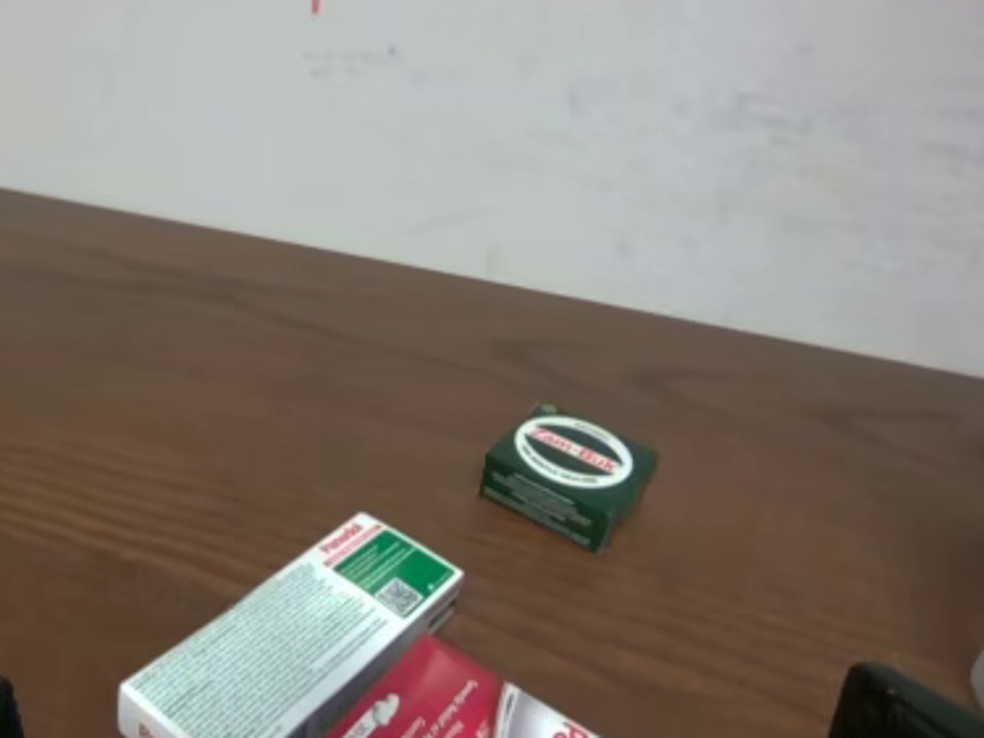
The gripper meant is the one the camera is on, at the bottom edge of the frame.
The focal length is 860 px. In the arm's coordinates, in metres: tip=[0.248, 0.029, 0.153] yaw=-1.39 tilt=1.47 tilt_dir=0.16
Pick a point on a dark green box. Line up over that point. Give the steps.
Dark green box: at (568, 474)
Going straight down, the gripper lands: below the picture
Error right in the picture: about 0.092 m
Error up in the picture: about 0.247 m
Picture right, in the arm's axes = (cos(yaw), sin(yaw)) = (cos(-1.39), sin(-1.39)) = (0.180, -0.984)
Picture up, in the arm's axes = (-sin(yaw), cos(yaw)) = (0.984, 0.180)
Move = error right * picture right + error up * picture up = 0.092 * (0.180, -0.984) + 0.247 * (0.984, 0.180) = (0.260, -0.046) m
Target = tip + move = (0.248, 0.029) + (0.260, -0.046) = (0.508, -0.017) m
Distance to move = sqrt(0.260^2 + (-0.046)^2) = 0.264 m
Lined up already (within 0.02 m)? 0.264 >= 0.02, so no
